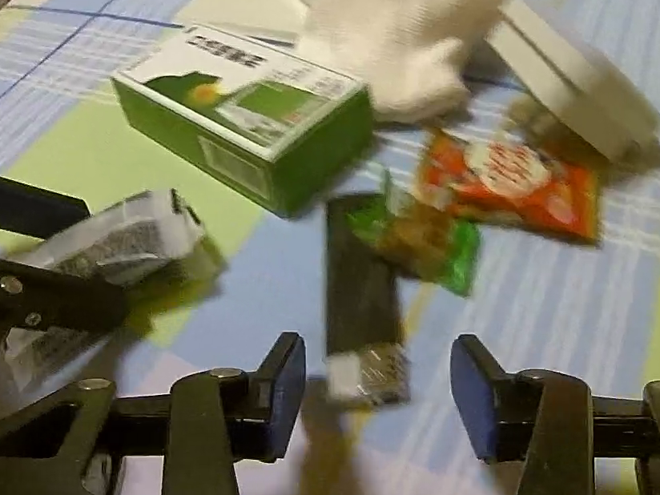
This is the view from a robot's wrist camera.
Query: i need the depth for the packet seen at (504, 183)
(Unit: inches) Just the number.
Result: 8.2
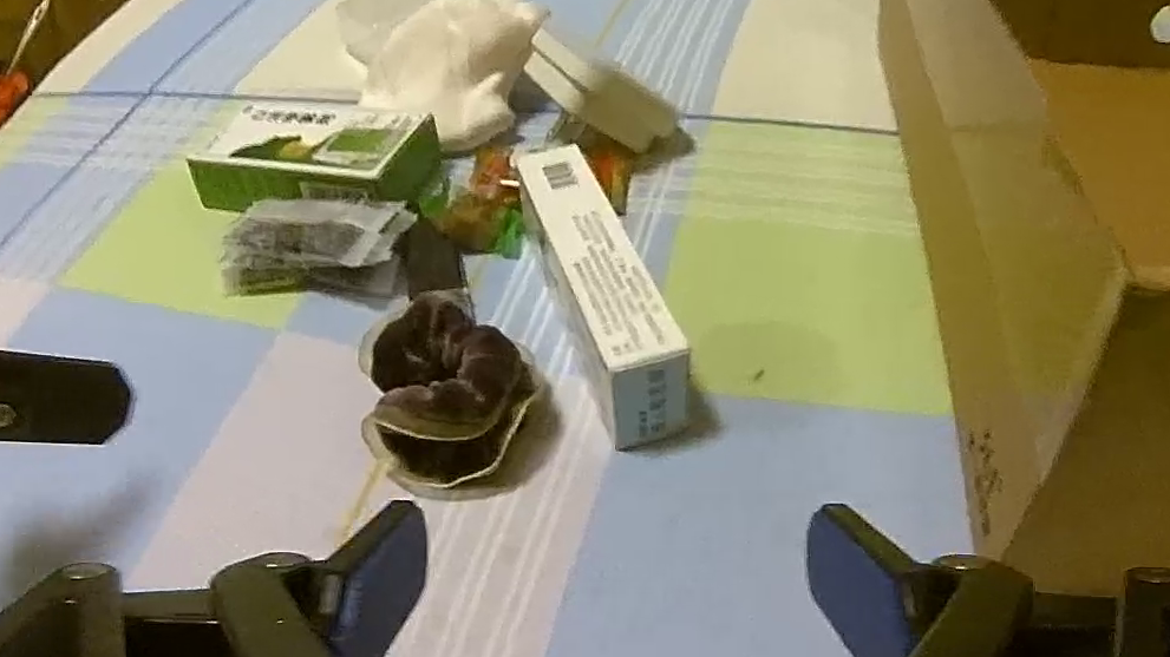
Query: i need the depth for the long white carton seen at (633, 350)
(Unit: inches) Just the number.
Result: 10.7
